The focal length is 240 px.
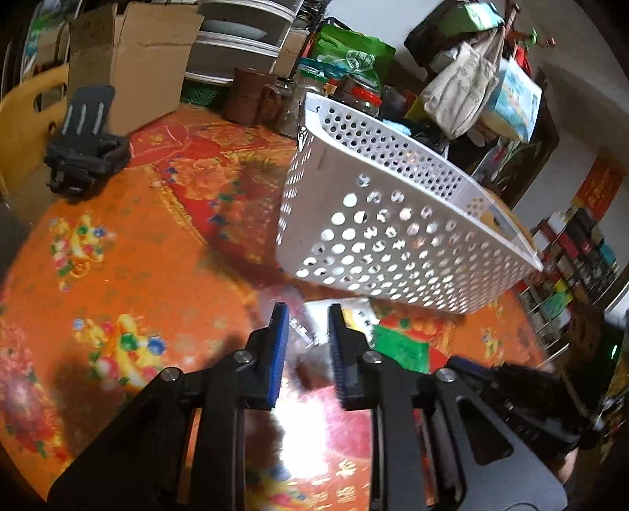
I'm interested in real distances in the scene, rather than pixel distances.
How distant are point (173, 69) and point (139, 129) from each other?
0.388ft

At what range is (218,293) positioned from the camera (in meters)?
0.17

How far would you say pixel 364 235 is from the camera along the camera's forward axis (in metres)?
0.15

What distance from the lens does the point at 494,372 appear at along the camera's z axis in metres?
0.14

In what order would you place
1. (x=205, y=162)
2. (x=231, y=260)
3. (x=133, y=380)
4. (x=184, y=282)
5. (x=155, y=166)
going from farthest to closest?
(x=205, y=162)
(x=155, y=166)
(x=231, y=260)
(x=184, y=282)
(x=133, y=380)

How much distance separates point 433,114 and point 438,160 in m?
0.66

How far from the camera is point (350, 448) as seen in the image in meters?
0.12

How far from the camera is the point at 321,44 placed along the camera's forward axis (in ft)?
2.63

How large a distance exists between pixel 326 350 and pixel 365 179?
0.412ft

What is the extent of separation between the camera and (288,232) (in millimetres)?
172

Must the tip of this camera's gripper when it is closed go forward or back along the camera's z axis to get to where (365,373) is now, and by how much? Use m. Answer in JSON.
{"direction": "back", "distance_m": 0.054}

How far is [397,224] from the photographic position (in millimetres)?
143

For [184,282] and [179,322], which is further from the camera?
[184,282]

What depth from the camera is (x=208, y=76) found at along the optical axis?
0.39m

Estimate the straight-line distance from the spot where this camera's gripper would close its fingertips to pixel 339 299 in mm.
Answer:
85

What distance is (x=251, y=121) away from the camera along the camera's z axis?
41.5cm

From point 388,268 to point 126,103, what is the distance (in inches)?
14.81

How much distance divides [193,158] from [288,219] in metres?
0.20

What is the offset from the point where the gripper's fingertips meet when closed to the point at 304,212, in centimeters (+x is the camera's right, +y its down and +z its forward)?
(-0.2, -5.7, 2.0)

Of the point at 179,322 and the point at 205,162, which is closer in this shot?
the point at 179,322

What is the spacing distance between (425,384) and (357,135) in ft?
0.98

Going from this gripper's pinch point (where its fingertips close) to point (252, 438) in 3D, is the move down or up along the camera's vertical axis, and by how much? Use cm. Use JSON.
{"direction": "down", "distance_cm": 8.0}

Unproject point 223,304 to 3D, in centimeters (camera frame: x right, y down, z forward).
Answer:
(-6.2, 4.1, 16.7)

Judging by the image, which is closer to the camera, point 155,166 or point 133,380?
point 133,380

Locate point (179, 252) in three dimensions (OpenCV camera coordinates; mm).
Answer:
(-106, 3, 180)

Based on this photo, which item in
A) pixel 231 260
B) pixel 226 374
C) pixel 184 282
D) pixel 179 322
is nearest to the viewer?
pixel 226 374

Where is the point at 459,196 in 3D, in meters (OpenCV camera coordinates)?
(0.250, -0.086, 0.338)
